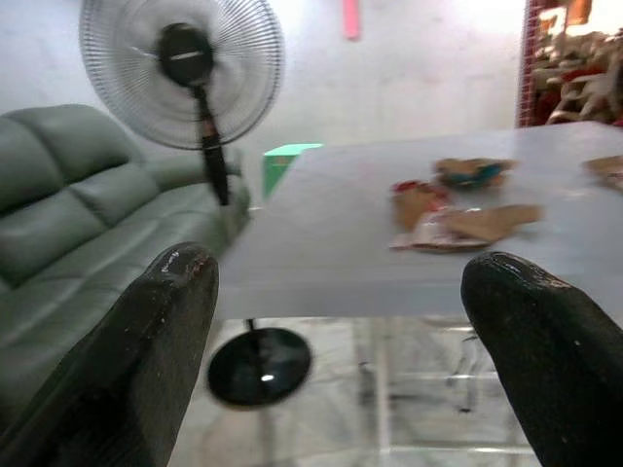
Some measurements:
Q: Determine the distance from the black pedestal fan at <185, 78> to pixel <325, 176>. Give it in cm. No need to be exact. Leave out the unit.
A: 38
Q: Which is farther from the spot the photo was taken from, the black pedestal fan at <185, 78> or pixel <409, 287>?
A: black pedestal fan at <185, 78>
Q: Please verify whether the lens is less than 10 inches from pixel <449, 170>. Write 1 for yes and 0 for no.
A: 0
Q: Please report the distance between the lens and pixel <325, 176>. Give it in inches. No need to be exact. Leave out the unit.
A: 33
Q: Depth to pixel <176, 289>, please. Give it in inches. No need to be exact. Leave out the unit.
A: 3
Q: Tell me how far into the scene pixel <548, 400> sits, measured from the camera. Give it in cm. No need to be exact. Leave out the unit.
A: 7
